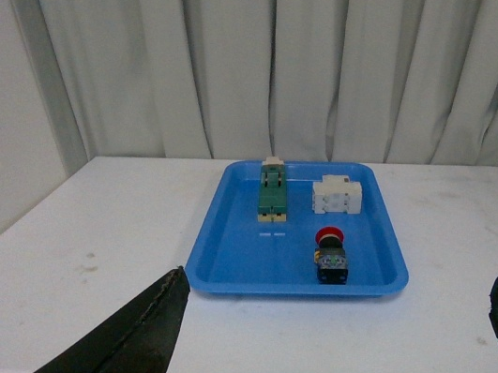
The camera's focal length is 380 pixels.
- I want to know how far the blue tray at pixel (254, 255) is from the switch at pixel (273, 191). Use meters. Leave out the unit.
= 0.125
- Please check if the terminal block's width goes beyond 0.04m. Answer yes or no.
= Yes.
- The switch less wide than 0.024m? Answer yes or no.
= No.
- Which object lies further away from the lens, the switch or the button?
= switch
